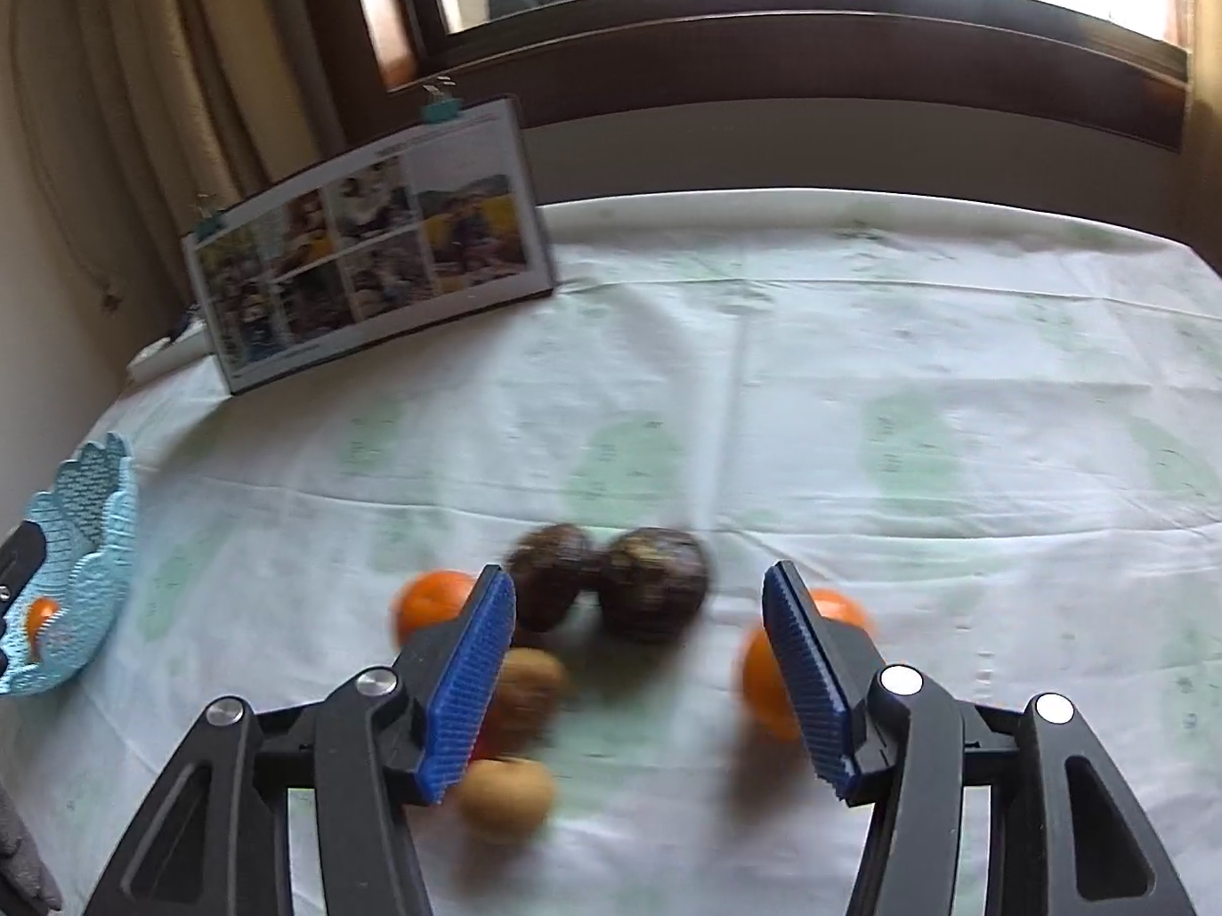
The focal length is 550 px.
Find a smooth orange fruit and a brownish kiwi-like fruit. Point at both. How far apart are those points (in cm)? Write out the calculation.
Smooth orange fruit: at (759, 676), depth ≈ 13.1 cm
Brownish kiwi-like fruit: at (651, 571), depth ≈ 16.4 cm
Difference in the image plane ≈ 3.5 cm
Depth difference = 16.4 − 13.1 = 3.3 cm
Distance = √(difference in the image plane² + depth difference²) = √(3.5² + 3.3²) = 4.8 cm
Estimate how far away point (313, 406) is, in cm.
31.7
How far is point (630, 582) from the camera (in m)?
0.165
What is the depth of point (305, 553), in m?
0.221
